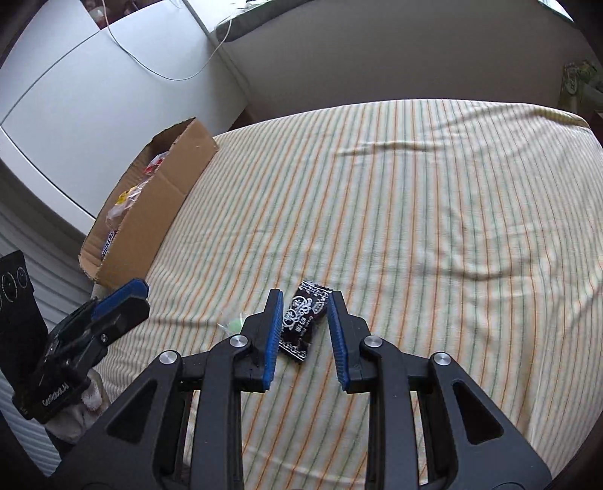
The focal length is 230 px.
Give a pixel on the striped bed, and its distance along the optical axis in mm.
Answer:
(414,226), 148 mm

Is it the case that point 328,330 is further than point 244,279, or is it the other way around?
point 244,279

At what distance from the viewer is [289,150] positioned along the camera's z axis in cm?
24.3

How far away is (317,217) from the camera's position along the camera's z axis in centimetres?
18.4

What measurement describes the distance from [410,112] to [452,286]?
189 mm

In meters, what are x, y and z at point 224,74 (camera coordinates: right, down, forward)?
(-0.254, -0.536, 0.590)

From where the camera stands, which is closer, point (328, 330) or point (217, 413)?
point (217, 413)

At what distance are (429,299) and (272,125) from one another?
0.28m

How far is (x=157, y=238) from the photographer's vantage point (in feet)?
0.81

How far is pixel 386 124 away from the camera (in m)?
0.21

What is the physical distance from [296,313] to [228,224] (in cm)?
12.2

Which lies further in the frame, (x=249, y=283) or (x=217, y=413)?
(x=249, y=283)

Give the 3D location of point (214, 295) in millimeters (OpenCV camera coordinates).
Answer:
(-74, 48, 182)

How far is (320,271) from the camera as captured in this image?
160 mm

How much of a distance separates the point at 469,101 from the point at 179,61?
2.213 ft

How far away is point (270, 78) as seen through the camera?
61.3 centimetres

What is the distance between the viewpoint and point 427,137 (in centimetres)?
18.1

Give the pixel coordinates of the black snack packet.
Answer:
(301, 324)

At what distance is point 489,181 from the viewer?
13.7 centimetres
